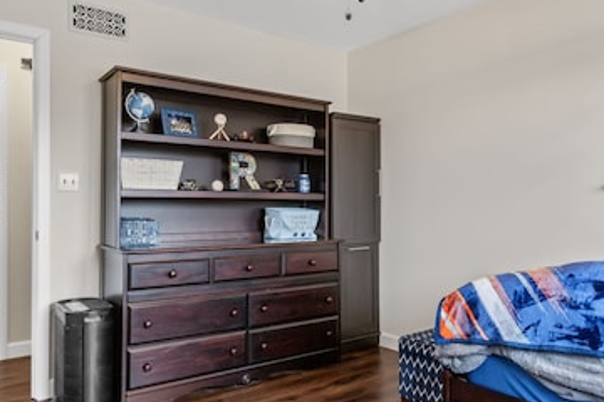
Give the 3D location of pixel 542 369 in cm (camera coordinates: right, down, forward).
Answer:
(88, 61, 169)

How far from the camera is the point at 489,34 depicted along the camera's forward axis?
324cm

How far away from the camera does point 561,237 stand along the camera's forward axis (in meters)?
2.80

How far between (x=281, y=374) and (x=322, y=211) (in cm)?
128

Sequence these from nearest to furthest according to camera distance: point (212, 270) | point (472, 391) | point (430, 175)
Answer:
point (472, 391) < point (212, 270) < point (430, 175)

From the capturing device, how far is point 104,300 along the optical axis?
10.0ft

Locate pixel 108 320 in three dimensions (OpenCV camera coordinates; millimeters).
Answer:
(-1083, 679, 2774)

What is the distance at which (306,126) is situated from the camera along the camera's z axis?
3.70m

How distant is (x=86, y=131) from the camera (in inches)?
127

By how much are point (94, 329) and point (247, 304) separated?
903mm

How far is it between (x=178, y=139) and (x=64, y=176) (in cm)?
74

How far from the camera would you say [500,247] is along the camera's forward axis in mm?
3122

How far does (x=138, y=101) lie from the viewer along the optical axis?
122 inches

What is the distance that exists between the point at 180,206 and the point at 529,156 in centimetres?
237

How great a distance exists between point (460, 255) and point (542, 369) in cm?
173

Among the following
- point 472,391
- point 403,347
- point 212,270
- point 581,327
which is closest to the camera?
point 581,327

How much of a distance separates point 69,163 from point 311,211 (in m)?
1.66

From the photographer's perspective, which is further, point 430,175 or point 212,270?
point 430,175

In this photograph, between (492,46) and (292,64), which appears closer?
(492,46)

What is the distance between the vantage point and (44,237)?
3047 mm

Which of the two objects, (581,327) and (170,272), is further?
(170,272)

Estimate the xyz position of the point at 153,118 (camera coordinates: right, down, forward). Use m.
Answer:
(-1.00, -0.56, 3.38)

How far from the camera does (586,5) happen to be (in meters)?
2.73
